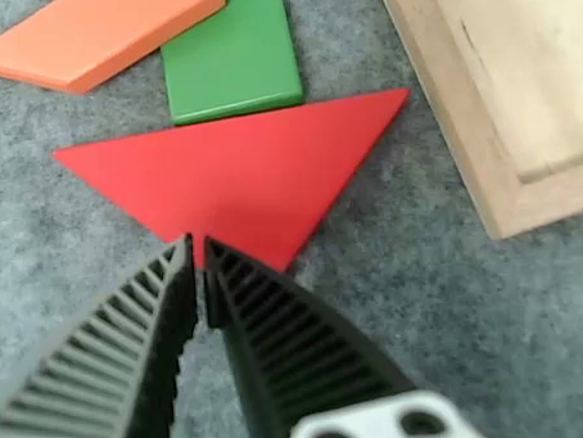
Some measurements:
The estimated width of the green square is 36 mm.
